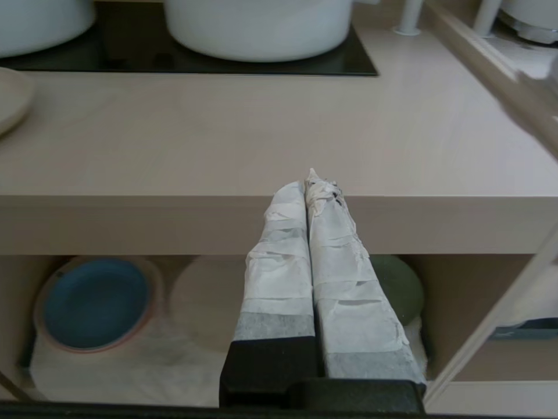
How far off is the blue plate at pixel 95,303 from whoever took this picture? I need it in cm. Tell me briefly.
71.4 cm from the camera.
For the surface at 453,22 and the surface at 504,304, whose distance to the camera is larger? Tell me briefly.
The surface at 453,22 is farther.
How far into the scene is the surface at 54,172, counting from the camera? I need it in cm. Tell me briefly.
The depth is 36.2 cm.
